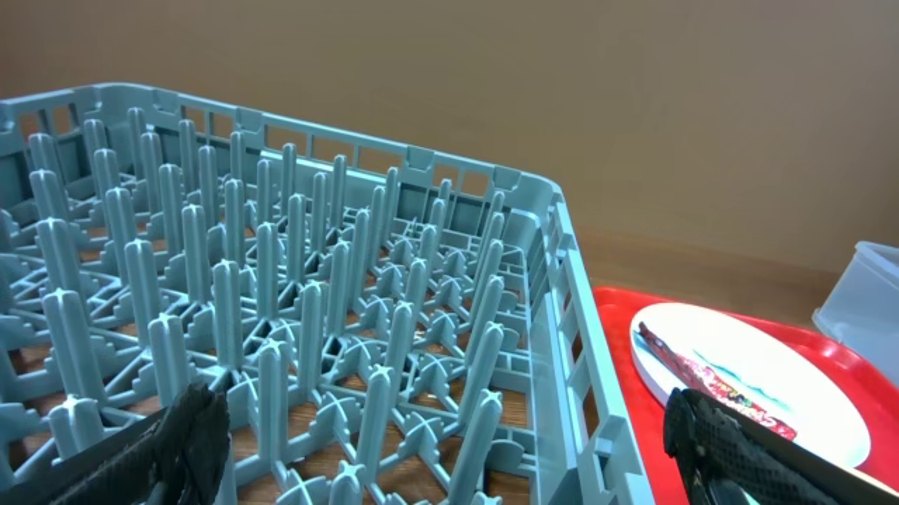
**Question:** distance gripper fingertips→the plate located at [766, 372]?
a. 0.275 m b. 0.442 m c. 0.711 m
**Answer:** b

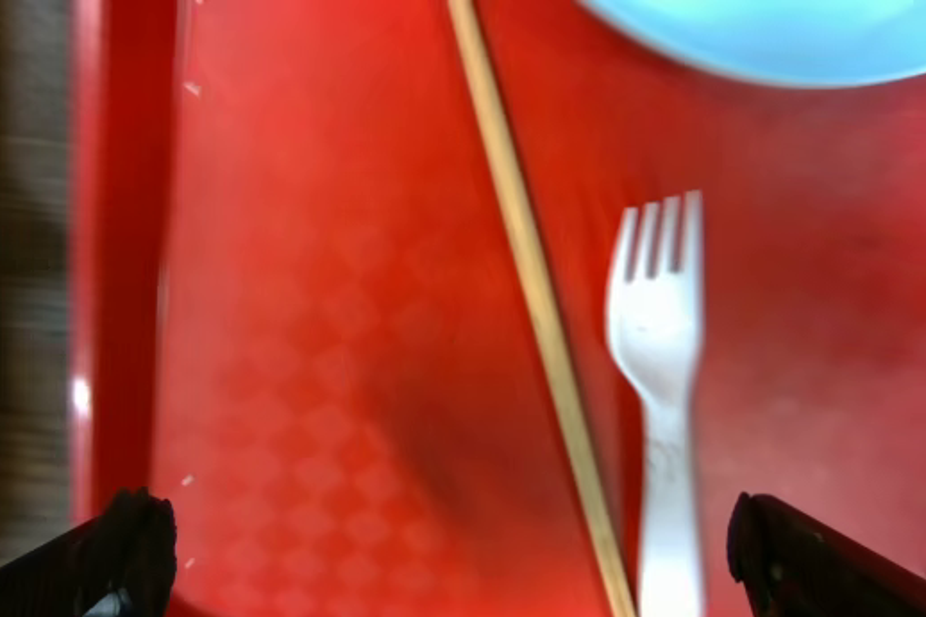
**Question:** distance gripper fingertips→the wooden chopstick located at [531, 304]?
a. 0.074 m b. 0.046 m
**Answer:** a

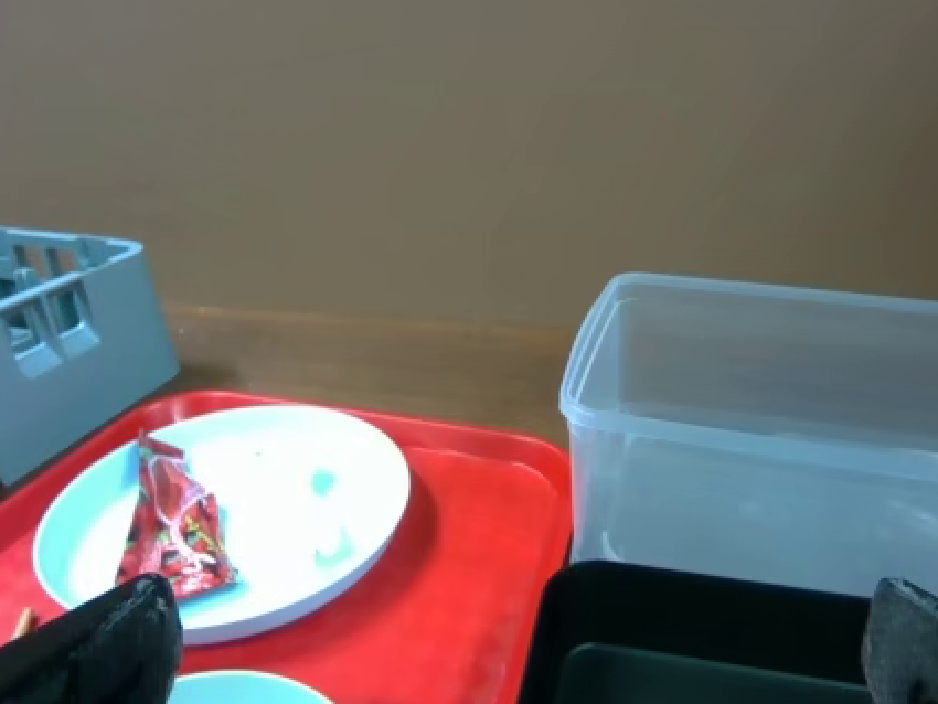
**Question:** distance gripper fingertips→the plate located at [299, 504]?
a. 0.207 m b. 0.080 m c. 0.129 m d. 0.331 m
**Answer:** d

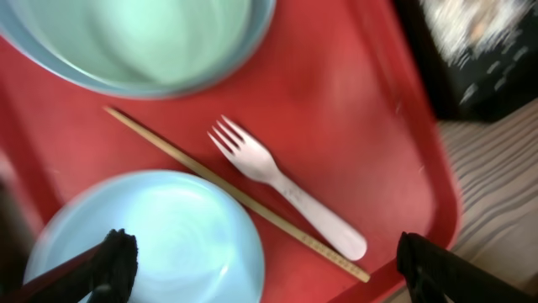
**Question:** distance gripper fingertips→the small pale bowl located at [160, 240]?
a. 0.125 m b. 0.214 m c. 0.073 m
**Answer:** a

